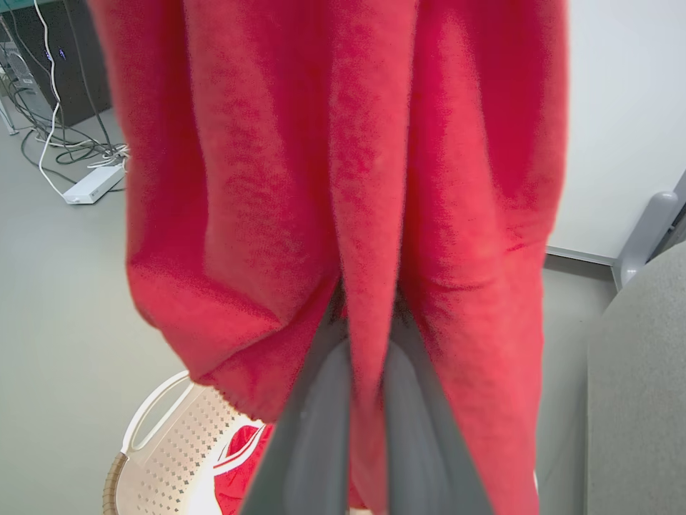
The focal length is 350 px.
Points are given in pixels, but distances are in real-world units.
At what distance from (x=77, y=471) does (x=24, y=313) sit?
17.16 inches

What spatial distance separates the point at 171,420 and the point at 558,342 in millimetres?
634

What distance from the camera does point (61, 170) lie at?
126.8 cm

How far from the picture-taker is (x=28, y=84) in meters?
1.460

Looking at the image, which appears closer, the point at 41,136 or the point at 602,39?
the point at 602,39

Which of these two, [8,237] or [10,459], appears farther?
[8,237]

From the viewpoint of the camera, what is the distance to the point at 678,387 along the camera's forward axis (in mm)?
255

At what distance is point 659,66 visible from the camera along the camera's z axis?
16.92 inches

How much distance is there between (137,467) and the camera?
1.319 feet

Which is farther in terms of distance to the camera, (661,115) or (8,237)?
(8,237)

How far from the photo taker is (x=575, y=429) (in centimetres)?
49.5

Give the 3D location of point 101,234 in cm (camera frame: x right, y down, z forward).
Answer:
(-64.7, -6.0, 96.9)

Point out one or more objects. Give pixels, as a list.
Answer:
- red jersey [344, 144]

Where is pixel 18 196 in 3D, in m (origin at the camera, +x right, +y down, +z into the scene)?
(-1.064, -0.200, 1.174)

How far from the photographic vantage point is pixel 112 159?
1289mm

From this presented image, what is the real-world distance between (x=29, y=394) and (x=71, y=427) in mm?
133

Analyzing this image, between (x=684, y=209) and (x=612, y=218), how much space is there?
0.111 metres

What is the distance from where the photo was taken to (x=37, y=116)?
5.120 ft
